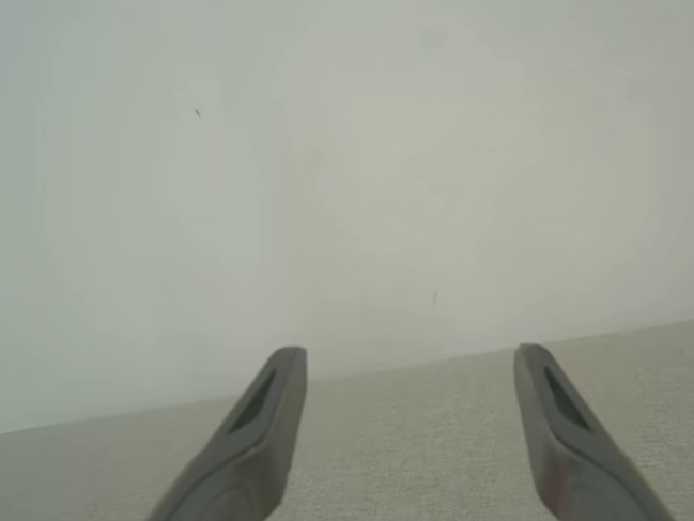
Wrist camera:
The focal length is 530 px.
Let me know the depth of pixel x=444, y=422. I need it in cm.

approximately 30 centimetres

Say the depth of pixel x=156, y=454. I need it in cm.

approximately 37 centimetres

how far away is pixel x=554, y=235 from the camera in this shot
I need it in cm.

approximately 48 centimetres

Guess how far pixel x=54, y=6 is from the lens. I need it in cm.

approximately 56 centimetres

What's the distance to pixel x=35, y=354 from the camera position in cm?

approximately 74 centimetres

